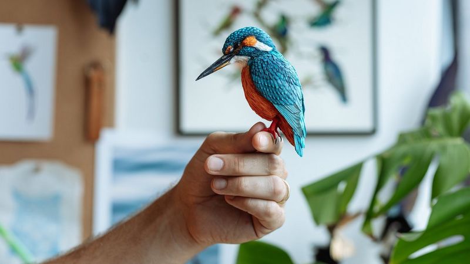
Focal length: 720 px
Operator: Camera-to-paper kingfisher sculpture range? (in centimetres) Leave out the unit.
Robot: 62.9
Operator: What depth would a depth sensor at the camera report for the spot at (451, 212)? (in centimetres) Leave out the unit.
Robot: 86.6
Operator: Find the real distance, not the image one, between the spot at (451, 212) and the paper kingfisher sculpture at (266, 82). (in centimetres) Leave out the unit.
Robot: 36.1
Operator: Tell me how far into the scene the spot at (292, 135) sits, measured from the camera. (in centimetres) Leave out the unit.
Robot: 65.7
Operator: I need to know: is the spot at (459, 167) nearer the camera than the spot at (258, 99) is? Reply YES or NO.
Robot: NO
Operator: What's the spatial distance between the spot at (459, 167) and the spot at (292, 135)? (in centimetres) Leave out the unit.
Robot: 35.6
